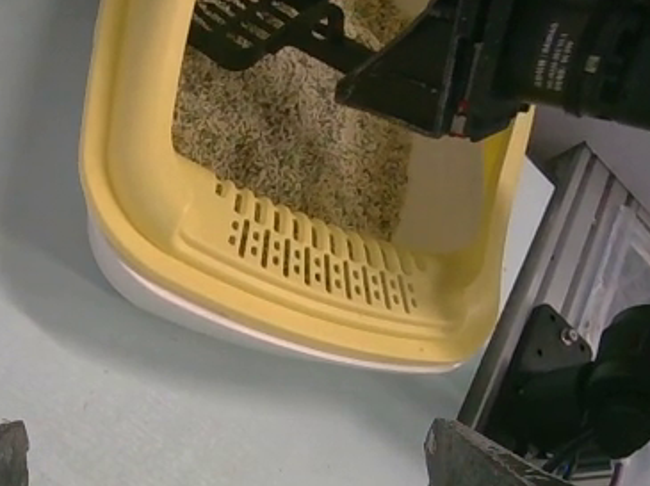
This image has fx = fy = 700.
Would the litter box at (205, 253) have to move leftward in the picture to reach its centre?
no
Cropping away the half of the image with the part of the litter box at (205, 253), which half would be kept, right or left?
right
